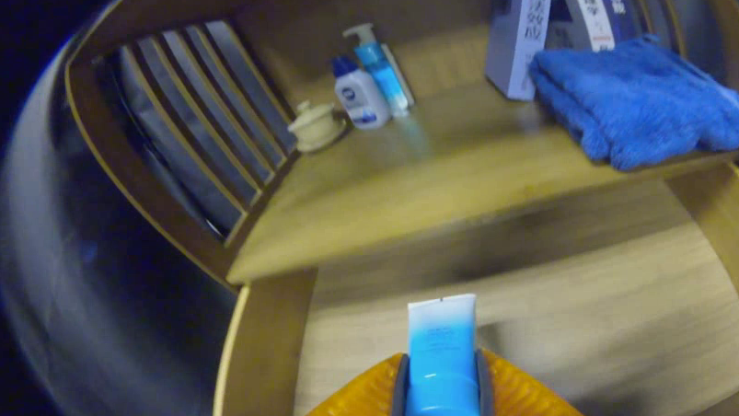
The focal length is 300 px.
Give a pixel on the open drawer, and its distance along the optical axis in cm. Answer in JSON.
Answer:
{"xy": [263, 352], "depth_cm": 27.4}

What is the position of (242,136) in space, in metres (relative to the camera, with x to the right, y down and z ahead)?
(-0.184, -0.118, 0.392)

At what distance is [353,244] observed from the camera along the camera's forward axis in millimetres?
236

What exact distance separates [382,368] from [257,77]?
524mm

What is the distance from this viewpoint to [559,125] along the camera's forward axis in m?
0.240

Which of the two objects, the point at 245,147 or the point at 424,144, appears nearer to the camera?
the point at 424,144

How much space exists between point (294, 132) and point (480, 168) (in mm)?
311

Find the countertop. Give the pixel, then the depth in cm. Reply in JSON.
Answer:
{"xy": [418, 187], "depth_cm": 25.8}

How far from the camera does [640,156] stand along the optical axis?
0.441 ft

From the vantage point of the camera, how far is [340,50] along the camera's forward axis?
1.422 feet

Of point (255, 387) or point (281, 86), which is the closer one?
point (255, 387)

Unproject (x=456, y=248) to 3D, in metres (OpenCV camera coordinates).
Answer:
(0.104, 0.057, 0.353)

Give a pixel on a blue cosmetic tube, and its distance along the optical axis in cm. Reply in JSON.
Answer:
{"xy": [442, 366], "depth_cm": 10.8}

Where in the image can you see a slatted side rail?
(192,118)

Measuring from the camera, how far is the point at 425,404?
3.48 inches

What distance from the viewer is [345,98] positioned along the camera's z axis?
0.409 metres

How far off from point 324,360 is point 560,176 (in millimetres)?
320

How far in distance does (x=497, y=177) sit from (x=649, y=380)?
0.251 metres

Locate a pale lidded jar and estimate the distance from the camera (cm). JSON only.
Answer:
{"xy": [317, 125], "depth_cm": 43.3}

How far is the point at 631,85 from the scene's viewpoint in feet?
0.476

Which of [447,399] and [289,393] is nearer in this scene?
[447,399]

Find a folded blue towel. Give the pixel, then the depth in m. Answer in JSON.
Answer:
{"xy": [640, 99], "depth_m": 0.130}

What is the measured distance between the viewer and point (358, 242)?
9.27 inches
